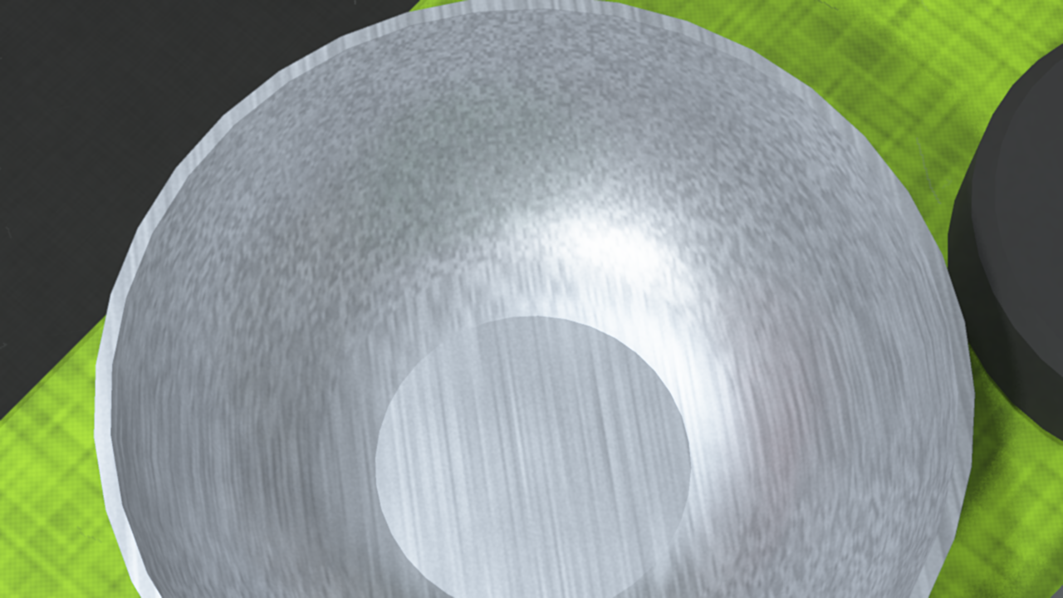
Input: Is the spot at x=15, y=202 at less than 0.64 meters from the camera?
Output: No.
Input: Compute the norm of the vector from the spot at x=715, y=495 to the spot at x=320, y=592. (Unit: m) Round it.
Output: About 0.08 meters.
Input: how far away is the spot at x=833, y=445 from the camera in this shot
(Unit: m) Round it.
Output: About 0.43 meters.
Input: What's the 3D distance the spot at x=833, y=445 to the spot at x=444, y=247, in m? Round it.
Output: About 0.09 meters.
